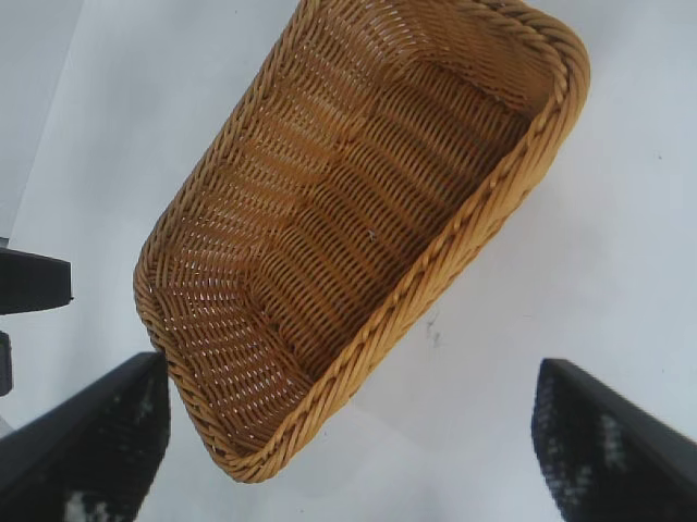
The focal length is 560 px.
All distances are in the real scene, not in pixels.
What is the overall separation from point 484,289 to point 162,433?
9.26 inches

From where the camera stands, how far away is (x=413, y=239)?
0.349 metres

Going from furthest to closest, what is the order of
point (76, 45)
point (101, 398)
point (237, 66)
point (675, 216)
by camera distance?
point (76, 45), point (237, 66), point (675, 216), point (101, 398)

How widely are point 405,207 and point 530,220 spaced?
79mm

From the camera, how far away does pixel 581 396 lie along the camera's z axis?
0.102m

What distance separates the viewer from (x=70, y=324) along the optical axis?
53.2 cm

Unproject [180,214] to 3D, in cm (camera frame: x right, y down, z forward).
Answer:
(-11.2, -2.2, 36.4)

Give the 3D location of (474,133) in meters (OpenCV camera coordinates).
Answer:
(0.075, -0.071, 0.341)

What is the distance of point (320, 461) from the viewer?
0.355 meters

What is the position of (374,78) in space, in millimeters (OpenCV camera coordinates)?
(15, -115, 379)

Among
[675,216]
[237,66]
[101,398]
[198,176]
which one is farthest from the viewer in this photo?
[237,66]

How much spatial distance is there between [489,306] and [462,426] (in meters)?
0.069

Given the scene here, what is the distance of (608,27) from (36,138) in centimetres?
60.0

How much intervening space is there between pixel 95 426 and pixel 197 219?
11.64 inches

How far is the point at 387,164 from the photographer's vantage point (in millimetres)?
371

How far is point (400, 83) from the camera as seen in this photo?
0.379m

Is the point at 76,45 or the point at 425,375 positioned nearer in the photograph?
the point at 425,375

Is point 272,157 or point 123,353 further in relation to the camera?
point 123,353

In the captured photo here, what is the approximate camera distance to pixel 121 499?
9.9cm

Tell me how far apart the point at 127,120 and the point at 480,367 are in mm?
424

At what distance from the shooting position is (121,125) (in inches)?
21.93

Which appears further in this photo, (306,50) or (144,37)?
(144,37)

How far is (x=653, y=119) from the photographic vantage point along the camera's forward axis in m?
0.294
